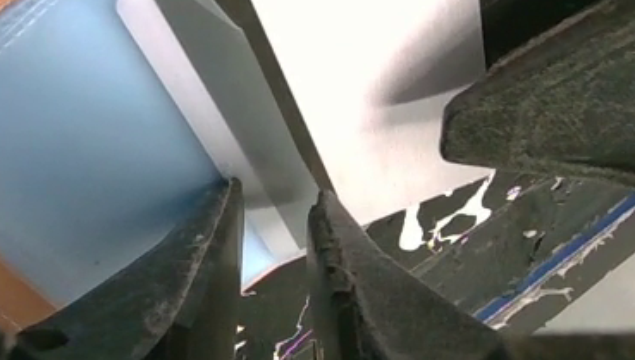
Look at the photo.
Which of these is closer to the viewer: the point at (54,38) or the point at (66,262)?
The point at (54,38).
So which is further, the point at (64,221) or the point at (475,274)?
The point at (475,274).
Depth order question: does the point at (93,355) come after the point at (276,112) going away from the camera?
No.
The point at (66,262) from the point at (276,112), distance? Answer in cm.
Around 4.5 cm.
